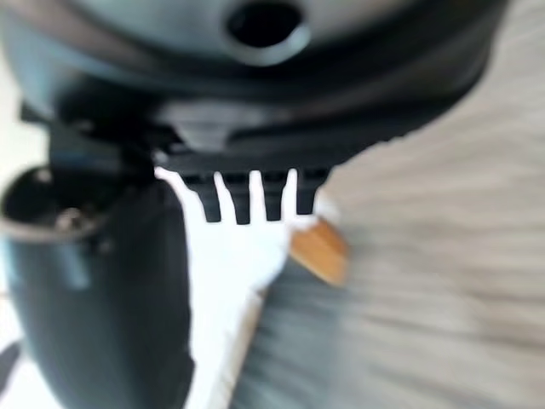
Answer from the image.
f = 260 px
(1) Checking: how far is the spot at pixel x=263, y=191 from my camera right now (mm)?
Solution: 128 mm.
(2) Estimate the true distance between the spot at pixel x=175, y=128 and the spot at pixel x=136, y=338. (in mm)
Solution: 105 mm.
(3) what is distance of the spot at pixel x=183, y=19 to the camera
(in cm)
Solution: 4.5 cm.
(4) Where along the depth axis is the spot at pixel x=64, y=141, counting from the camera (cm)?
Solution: 6.2 cm.
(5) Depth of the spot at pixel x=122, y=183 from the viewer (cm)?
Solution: 9.8 cm.
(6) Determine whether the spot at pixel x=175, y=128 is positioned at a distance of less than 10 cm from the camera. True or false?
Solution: True.
